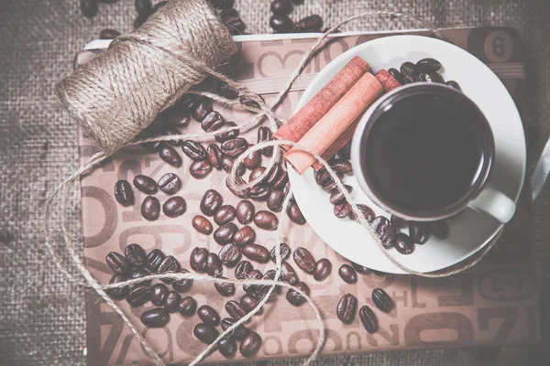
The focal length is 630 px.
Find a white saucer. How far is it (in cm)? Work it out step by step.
Pixel: (463, 222)
Edge pixels: (368, 266), (472, 56)
Size in the image = √((472 - 368)² + (266 - 56)²) = 234 px
Real size ≈ 12.3 cm
Depth = focal length × real size / size in the image = 630 × 12.3 / 234 = 33.1 cm
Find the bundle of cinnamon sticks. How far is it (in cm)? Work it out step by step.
Pixel: (334, 113)
Edge pixels: (287, 160), (381, 69)
Size in the image = √((381 - 287)² + (160 - 69)²) = 131 px
Real size ≈ 6.8 cm
Depth = focal length × real size / size in the image = 630 × 6.8 / 131 = 32.7 cm
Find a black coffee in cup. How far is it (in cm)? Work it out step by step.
Pixel: (426, 151)
Edge pixels: (368, 182), (486, 121)
Size in the image = √((486 - 368)² + (182 - 121)²) = 133 px
Real size ≈ 6.3 cm
Depth = focal length × real size / size in the image = 630 × 6.3 / 133 = 29.8 cm
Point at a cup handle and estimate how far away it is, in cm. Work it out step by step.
Pixel: (494, 204)
Edge pixels: (477, 198), (513, 212)
Size in the image = √((513 - 477)² + (212 - 198)²) = 39 px
Real size ≈ 1.8 cm
Depth = focal length × real size / size in the image = 630 × 1.8 / 39 = 29.1 cm
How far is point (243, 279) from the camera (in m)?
0.365
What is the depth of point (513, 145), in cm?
32.6
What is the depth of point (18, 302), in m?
0.439
